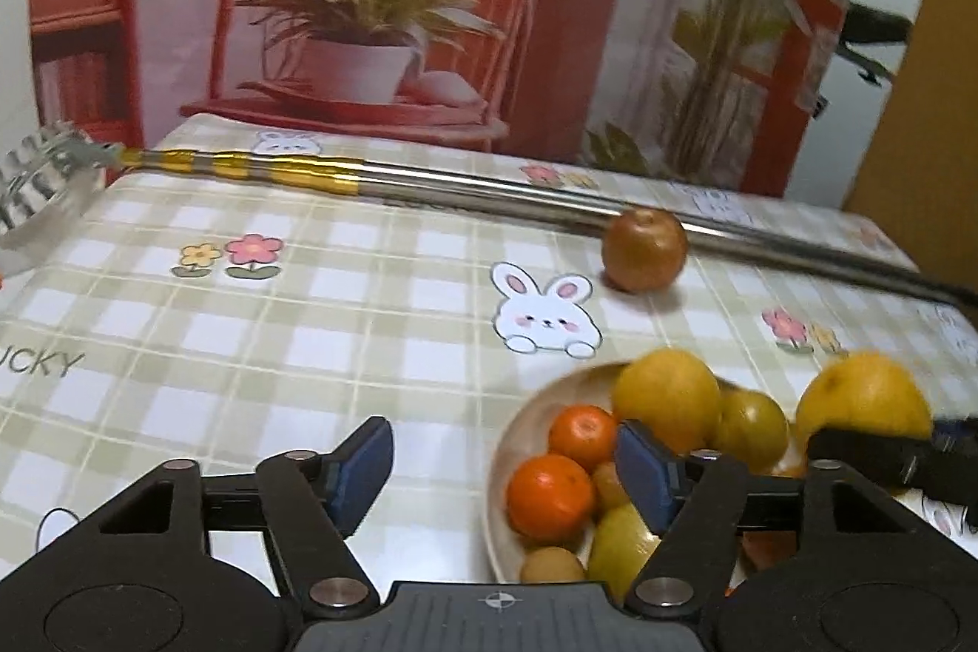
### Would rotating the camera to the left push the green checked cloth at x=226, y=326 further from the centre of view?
no

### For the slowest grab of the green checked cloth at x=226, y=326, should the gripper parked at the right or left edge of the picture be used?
right

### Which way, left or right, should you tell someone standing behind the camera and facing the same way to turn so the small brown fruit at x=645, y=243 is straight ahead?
right

